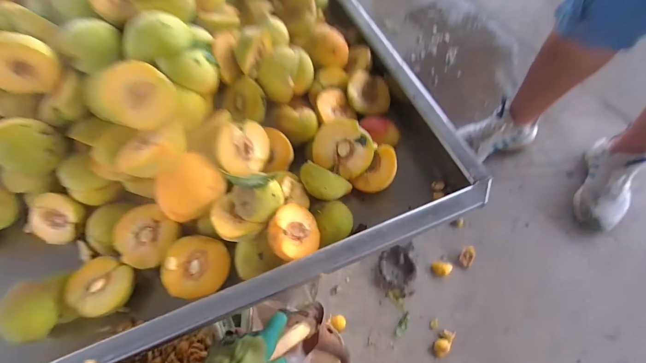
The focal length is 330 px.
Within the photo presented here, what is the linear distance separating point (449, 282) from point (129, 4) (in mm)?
750

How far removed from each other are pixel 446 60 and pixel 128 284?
1107mm

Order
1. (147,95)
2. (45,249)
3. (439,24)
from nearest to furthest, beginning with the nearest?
(147,95) → (45,249) → (439,24)

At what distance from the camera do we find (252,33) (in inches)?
14.83

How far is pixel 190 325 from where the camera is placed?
299 mm

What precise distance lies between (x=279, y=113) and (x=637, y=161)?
842mm

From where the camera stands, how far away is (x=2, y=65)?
0.343 m

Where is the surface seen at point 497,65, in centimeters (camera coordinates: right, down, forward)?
(55.5, -37.0, 104.4)

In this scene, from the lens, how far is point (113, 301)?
0.330m

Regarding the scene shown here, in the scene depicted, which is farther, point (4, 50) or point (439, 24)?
point (439, 24)

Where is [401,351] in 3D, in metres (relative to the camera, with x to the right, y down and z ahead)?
(0.160, 0.348, 0.672)

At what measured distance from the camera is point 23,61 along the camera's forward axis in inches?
13.53

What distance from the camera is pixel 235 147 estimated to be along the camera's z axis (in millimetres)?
355

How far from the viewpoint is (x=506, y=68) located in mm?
1039

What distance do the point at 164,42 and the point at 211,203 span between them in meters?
0.172

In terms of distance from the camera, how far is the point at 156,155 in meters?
0.307

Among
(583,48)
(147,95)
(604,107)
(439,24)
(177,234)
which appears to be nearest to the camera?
(147,95)

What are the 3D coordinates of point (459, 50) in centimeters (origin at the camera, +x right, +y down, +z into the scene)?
(47.0, -45.3, 113.3)

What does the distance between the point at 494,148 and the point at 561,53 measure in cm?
26.8

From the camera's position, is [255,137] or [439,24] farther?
[439,24]

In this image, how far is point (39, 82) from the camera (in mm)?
361

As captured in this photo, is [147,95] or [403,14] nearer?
[147,95]

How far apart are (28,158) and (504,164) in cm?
98.3
